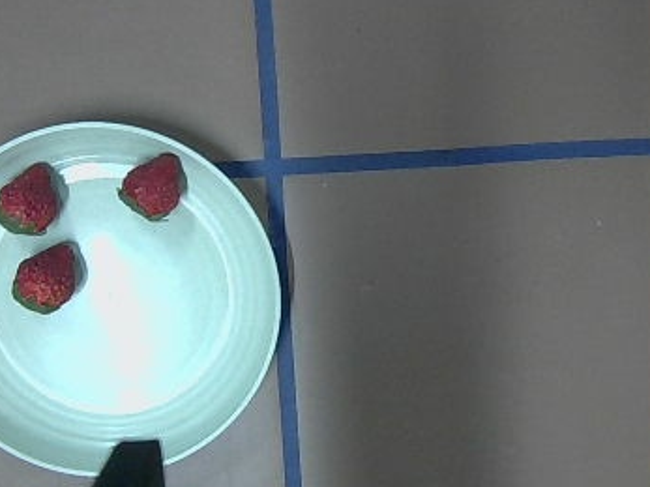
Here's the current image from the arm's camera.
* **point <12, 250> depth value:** 492 millimeters
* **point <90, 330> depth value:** 500 millimeters
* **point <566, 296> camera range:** 507 millimeters
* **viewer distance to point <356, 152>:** 495 millimeters
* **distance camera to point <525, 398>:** 514 millimeters
